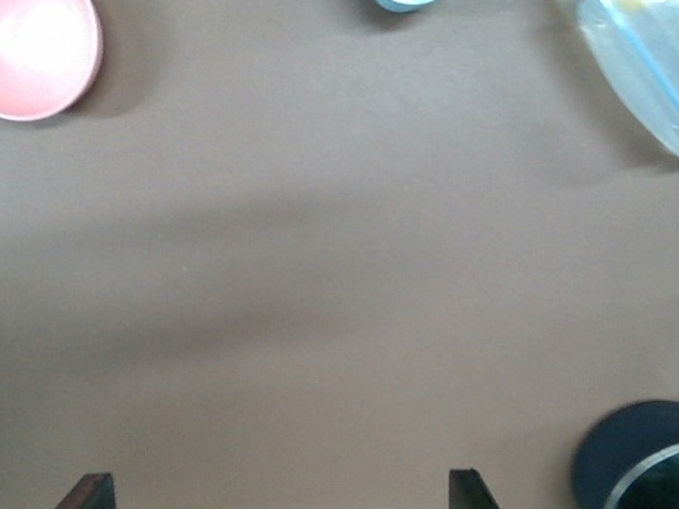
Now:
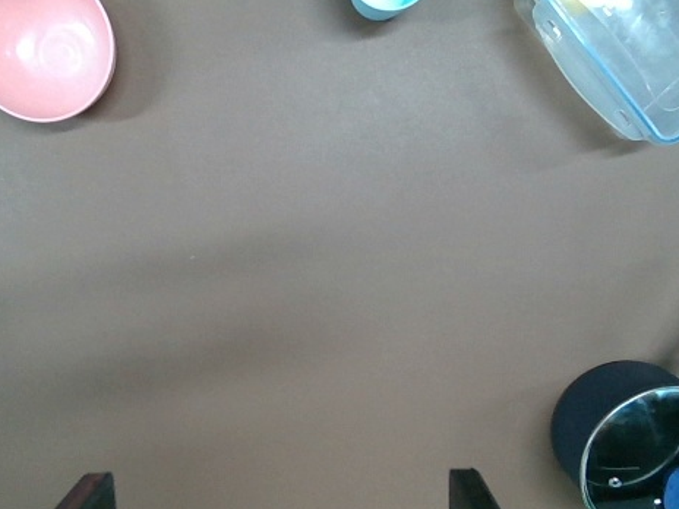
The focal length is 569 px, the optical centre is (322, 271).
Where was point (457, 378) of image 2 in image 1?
[470, 410]
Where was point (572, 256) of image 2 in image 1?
[607, 284]
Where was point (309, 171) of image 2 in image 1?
[315, 181]
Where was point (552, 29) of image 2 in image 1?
[599, 28]
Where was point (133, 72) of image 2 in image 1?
[123, 64]
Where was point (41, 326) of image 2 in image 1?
[23, 337]
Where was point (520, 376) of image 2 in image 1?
[540, 411]
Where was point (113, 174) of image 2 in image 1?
[100, 177]
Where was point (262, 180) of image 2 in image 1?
[263, 189]
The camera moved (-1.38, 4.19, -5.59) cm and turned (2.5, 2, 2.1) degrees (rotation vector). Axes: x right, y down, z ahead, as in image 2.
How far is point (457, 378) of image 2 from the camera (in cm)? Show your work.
Match in image 1: (470, 410)
Lens distortion: small
Corrected for the turn = (470, 410) rotated by (-2.5, -2, -2.1) degrees = (456, 430)
Disparity in y = 430 - 378 = 52 px
Pixels from centre = 430 - 271 = 159 px
Depth = (focal length * move down - pixels from centre * move ahead) / disparity = (569 * 4.19 - 159 * (-5.59)) / 52 = (2384.11 - (-888.81)) / 52 = 3272.92 / 52 = 62.9 cm
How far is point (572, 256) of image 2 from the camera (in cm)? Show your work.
Match in image 1: (607, 284)
Lens distortion: small
Corrected for the turn = (607, 284) rotated by (-2.5, -2, -2.1) degrees = (584, 299)
Disparity in y = 299 - 256 = 43 px
Pixels from centre = 299 - 271 = 28 px
Depth = (focal length * move down - pixels from centre * move ahead) / disparity = (569 * 4.19 - 28 * (-5.59)) / 43 = (2384.11 - (-156.52)) / 43 = 2540.63 / 43 = 59.1 cm
